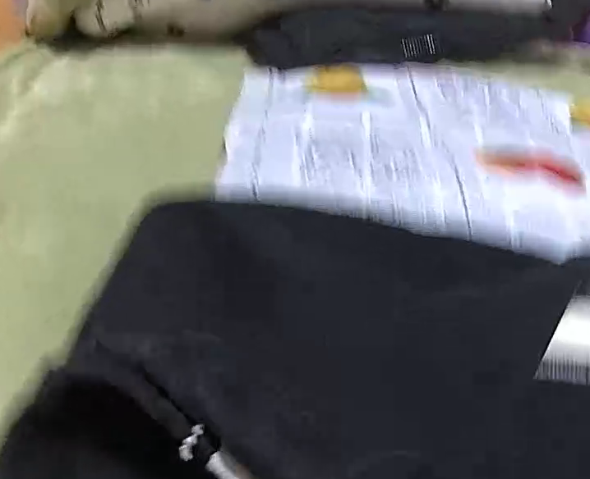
distance camera to pixel (418, 111): 395 mm
pixel (86, 231) distance from lens: 271 mm
farther-by pixel (402, 46) vs pixel (435, 367): 307 mm
measured depth of pixel (570, 168): 335 mm
pixel (351, 216) camera range: 247 mm
